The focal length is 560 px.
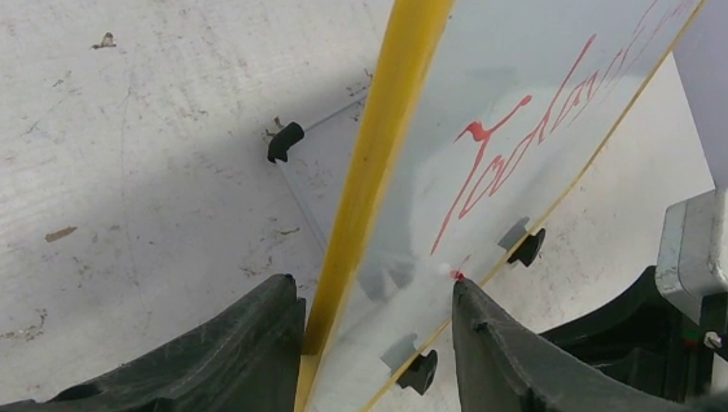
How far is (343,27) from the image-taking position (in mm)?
365

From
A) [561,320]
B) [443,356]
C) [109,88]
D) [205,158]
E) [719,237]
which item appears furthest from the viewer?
[561,320]

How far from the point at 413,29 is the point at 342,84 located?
27.7cm

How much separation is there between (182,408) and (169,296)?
21.5 centimetres

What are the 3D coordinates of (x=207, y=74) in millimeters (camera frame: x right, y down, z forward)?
(-82, -69, 302)

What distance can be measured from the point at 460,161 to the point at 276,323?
5.8 cm

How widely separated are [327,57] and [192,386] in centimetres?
30.0

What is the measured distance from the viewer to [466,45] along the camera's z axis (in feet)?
0.32

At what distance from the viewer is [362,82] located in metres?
0.37

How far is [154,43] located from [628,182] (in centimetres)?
47.8

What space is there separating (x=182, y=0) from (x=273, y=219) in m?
0.12

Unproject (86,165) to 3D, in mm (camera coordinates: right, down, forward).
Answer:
(-124, -18, 258)

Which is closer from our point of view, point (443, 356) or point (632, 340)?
point (632, 340)

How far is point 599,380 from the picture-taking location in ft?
0.26

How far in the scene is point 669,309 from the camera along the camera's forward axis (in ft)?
0.75

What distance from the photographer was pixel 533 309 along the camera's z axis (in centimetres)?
44.0

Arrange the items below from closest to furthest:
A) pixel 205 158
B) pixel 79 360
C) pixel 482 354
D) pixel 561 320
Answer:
pixel 482 354, pixel 79 360, pixel 205 158, pixel 561 320

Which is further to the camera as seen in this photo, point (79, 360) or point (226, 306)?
point (226, 306)

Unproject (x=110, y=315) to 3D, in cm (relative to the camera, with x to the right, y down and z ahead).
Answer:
(-11.3, 4.9, 25.4)

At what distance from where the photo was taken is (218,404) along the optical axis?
3.18 inches

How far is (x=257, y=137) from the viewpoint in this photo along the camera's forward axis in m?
0.31

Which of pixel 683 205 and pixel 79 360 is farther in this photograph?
pixel 79 360

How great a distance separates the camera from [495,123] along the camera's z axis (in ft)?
0.46
